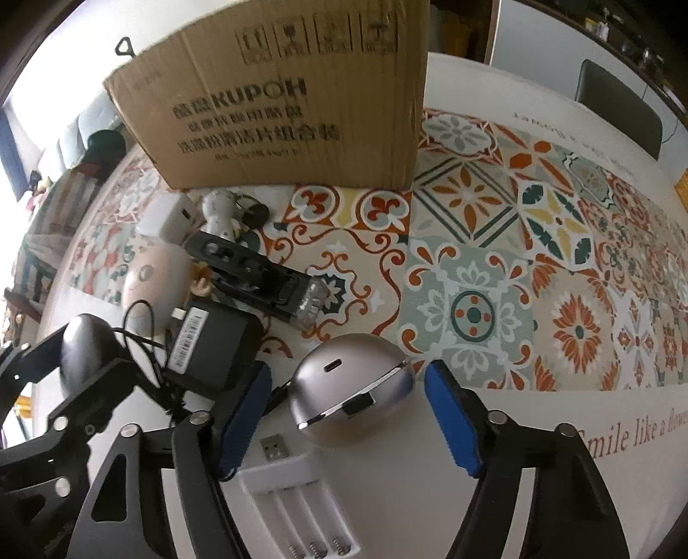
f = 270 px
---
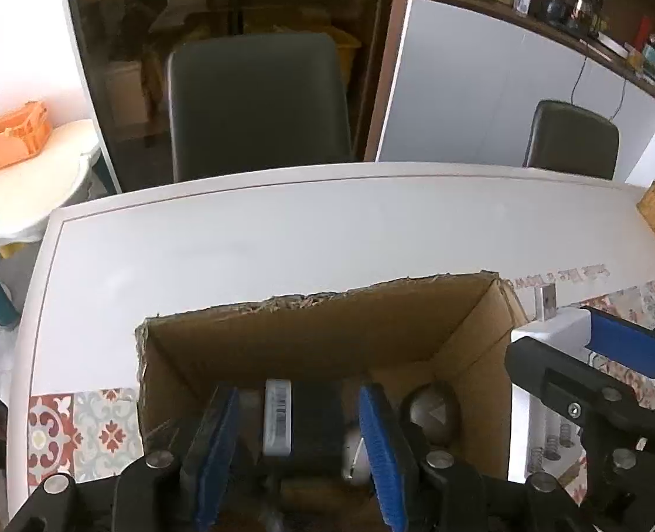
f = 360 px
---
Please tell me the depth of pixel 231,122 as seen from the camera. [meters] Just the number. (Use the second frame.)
0.699
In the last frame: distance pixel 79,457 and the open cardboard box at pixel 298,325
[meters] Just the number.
0.255
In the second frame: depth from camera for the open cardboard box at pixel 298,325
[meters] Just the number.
0.215
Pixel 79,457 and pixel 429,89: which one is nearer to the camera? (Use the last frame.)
pixel 79,457
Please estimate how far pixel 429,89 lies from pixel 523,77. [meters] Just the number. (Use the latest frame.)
0.341
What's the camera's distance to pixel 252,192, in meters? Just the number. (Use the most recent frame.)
0.481
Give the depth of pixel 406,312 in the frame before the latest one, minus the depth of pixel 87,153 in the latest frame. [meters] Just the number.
-0.768
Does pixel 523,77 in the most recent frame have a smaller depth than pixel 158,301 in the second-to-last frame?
Nope
